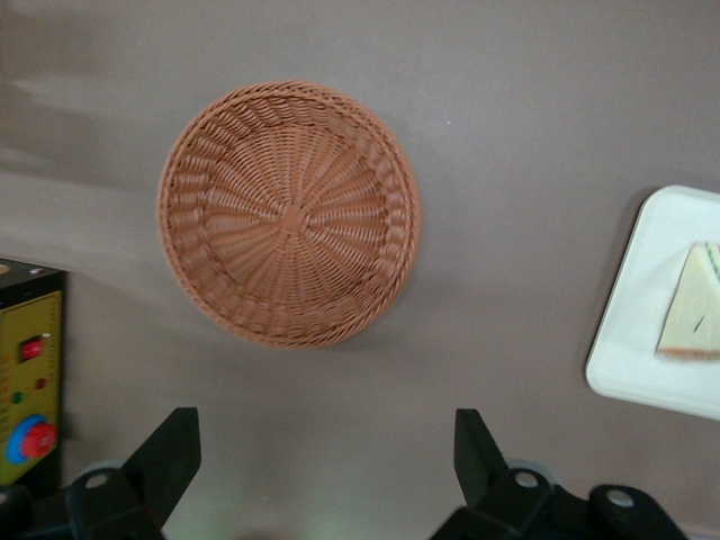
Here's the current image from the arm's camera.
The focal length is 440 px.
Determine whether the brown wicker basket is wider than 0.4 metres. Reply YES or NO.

NO

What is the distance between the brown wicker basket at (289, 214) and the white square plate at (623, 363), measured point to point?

0.458 metres

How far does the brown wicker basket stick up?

0.057 metres

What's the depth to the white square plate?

0.550 metres

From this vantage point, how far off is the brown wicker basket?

0.518 metres

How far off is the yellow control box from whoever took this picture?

0.503 metres

